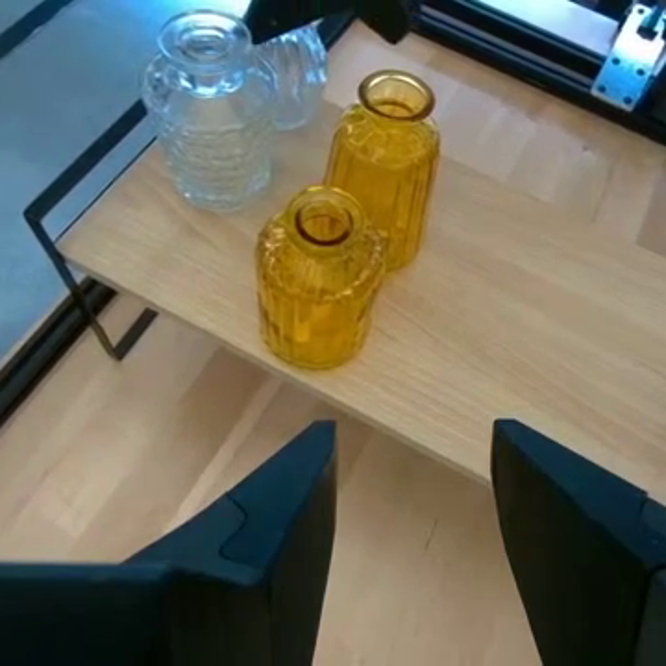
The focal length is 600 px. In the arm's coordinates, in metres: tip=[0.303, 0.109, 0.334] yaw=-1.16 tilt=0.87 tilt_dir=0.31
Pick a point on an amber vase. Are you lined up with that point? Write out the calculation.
Amber vase: at (382, 167)
Going straight down, the gripper lands at: (312, 615)
Error right in the picture ≈ 0.014 m
Error up in the picture ≈ 0.182 m
Picture right, in the arm's axes = (cos(yaw), sin(yaw)) = (cos(-1.16), sin(-1.16)) = (0.399, -0.917)
Picture up, in the arm's axes = (-sin(yaw), cos(yaw)) = (0.917, 0.399)
Move = error right * picture right + error up * picture up = 0.014 * (0.399, -0.917) + 0.182 * (0.917, 0.399) = (0.172, 0.060) m
Goal = tip + move = (0.303, 0.109) + (0.172, 0.060) = (0.475, 0.169) m
Distance to move = sqrt(0.172^2 + 0.060^2) = 0.182 m
Lined up (within 0.02 m)? 0.182 >= 0.02, so no
